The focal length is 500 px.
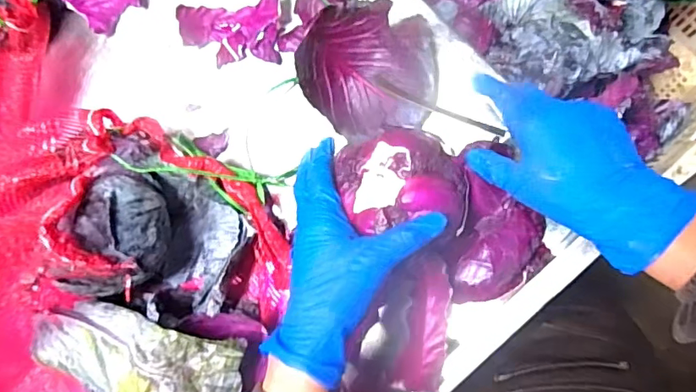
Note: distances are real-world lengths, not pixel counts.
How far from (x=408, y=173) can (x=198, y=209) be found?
0.870 feet

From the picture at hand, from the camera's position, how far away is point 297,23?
52.9cm

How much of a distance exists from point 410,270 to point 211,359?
0.195m

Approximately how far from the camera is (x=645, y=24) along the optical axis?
2.438 feet

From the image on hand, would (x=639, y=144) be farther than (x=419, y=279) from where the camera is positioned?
Yes

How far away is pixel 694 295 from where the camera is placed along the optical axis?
27.9 centimetres

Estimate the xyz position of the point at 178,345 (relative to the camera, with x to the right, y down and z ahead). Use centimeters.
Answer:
(-14.4, 12.7, 46.2)

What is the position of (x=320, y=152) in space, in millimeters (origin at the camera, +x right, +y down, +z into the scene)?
(-20, -36, 411)

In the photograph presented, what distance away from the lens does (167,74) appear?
571 mm

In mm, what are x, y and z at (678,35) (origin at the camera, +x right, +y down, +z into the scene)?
(601, -290, 847)

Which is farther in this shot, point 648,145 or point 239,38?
point 648,145

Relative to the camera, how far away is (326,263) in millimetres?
363

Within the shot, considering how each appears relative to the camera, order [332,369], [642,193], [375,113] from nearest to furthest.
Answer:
[642,193]
[332,369]
[375,113]

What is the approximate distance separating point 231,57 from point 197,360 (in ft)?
0.994

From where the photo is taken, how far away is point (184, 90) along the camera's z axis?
22.35 inches

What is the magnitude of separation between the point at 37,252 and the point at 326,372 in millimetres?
262

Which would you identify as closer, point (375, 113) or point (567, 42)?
point (375, 113)

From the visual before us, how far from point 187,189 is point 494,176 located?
0.335 meters

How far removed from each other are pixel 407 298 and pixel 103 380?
0.945 feet

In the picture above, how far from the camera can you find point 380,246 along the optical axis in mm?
362

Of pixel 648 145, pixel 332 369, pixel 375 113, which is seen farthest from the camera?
pixel 648 145

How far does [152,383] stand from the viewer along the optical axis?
0.463 m

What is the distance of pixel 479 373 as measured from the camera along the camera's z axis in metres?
0.449
